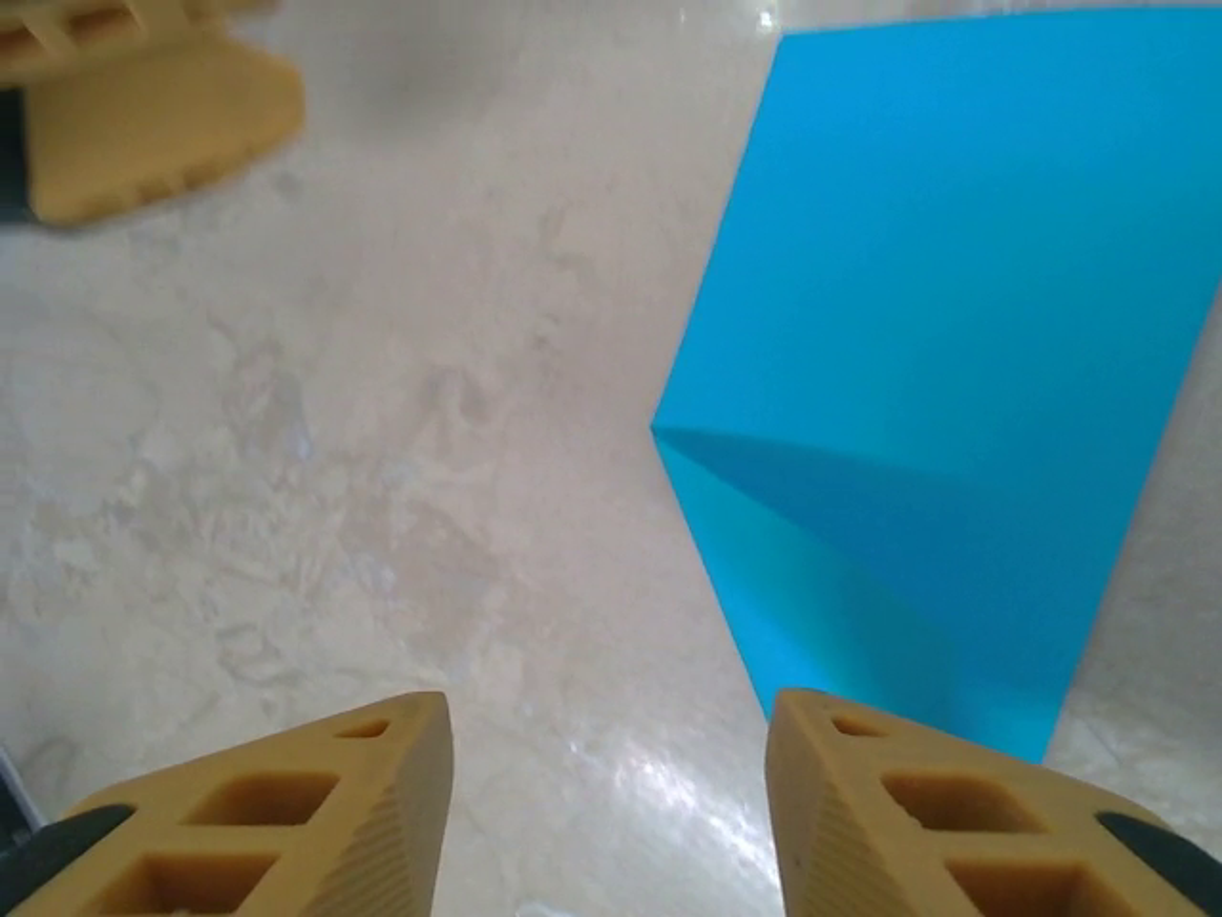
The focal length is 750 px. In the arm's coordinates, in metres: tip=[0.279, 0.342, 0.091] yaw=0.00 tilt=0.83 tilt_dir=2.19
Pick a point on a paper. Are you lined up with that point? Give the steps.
Paper: pixel (955, 342)
Spot straight below the gripper: (811, 669)
Gap right in the image ≈ 0.033 m
Gap up in the image ≈ 0.066 m
Image right, in the arm's axes = (cos(yaw), sin(yaw)) = (cos(0.00), sin(0.00)) = (1.000, 0.000)
Image up, in the arm's axes = (-sin(yaw), cos(yaw)) = (0.000, 1.000)
Move = gap right * image right + gap up * image up = 0.033 * (1.000, 0.000) + 0.066 * (0.000, 1.000) = (0.033, 0.066) m
Target = tip + move = (0.279, 0.342) + (0.033, 0.066) = (0.312, 0.408) m
Length of the move = sqrt(0.033^2 + 0.066^2) = 0.074 m
Lined up (within 0.02 m)? 0.074 >= 0.02, so no
